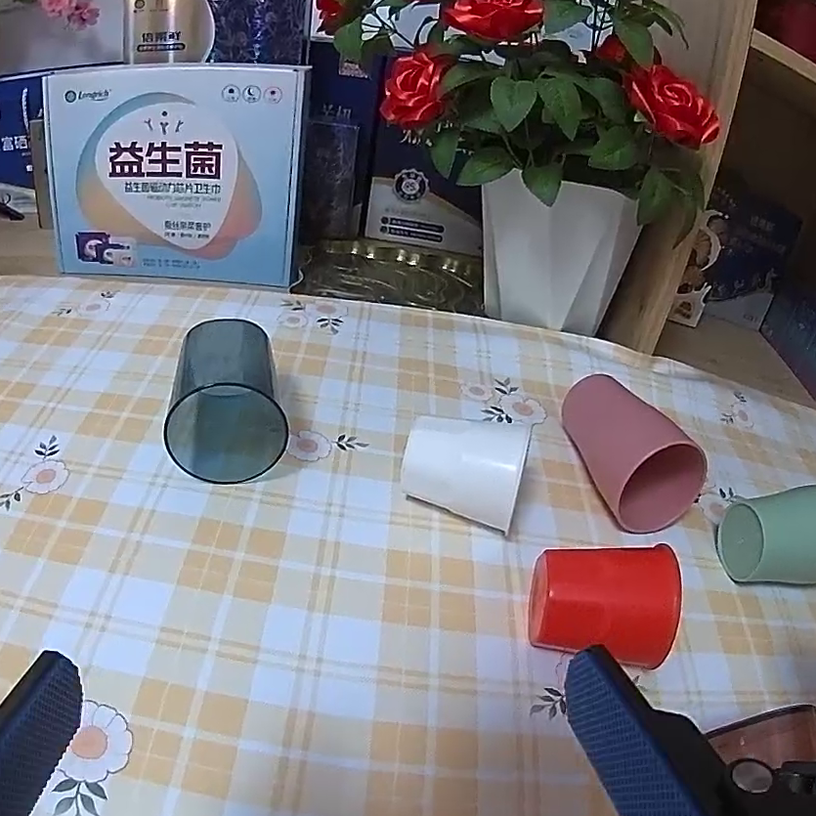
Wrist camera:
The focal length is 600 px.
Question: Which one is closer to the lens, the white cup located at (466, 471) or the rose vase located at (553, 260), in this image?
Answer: The white cup is the nearer one.

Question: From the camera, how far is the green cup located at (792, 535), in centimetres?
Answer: Maybe 29.1 centimetres.

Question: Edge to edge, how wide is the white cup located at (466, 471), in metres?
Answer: My estimate is 0.065 metres.

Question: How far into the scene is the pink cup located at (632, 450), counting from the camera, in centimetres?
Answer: Depth: 32.1 centimetres.

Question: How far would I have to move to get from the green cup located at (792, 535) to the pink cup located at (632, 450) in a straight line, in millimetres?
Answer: Best guess: 127 millimetres.

